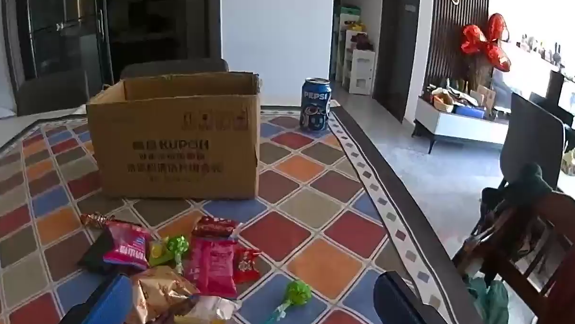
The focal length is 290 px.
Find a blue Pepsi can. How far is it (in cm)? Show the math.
Position in the image: (316, 105)
Endpoints: (313, 131), (317, 77)
Size in the image = √((317 - 313)² + (131 - 77)²) = 54 px
Actual size ≈ 11.5 cm
Depth = focal length · actual size / size in the image = 290 · 11.5 / 54 = 61.8 cm
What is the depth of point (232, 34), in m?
1.402
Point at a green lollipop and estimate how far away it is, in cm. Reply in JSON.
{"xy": [297, 293], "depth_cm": 25.7}
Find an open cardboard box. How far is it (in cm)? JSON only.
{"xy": [176, 134], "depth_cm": 35.2}
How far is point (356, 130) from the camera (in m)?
0.628
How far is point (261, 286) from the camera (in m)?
0.290
